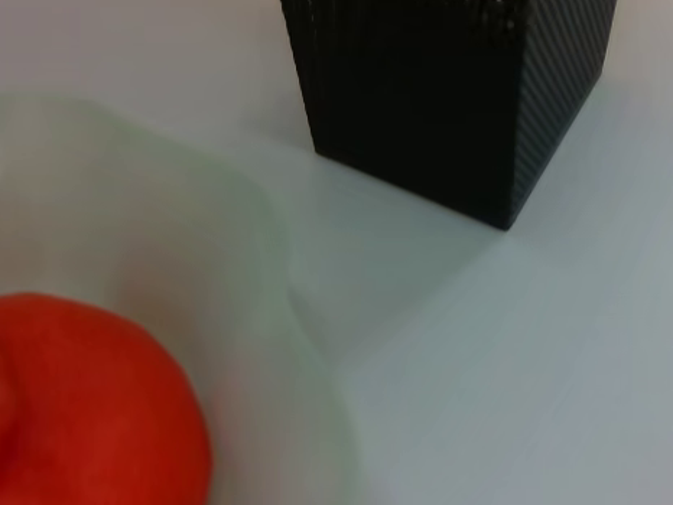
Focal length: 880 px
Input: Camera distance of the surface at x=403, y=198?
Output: Approximately 28.2cm
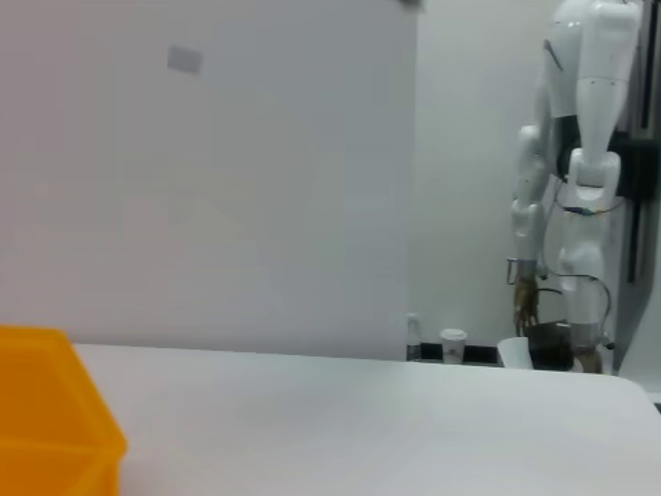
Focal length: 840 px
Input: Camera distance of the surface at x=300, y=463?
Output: Approximately 56.3cm
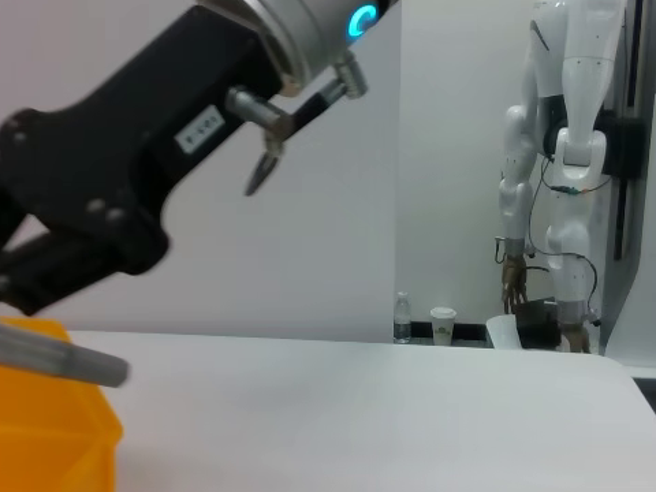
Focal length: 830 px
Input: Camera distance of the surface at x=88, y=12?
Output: Approximately 74.4cm
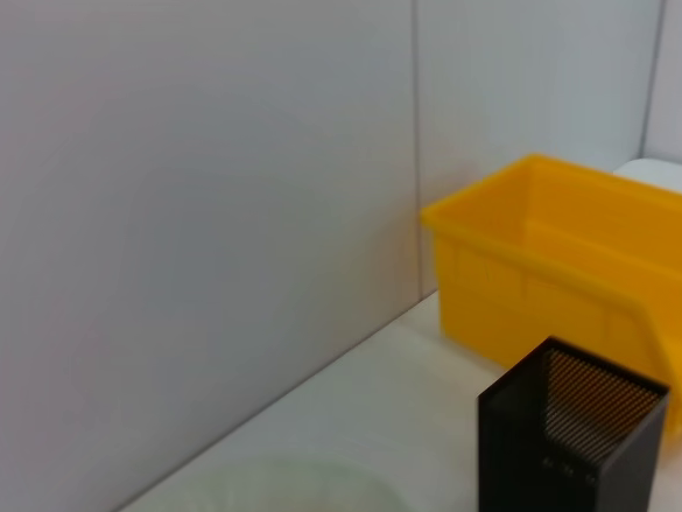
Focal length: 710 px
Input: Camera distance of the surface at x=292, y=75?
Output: Approximately 46.6cm
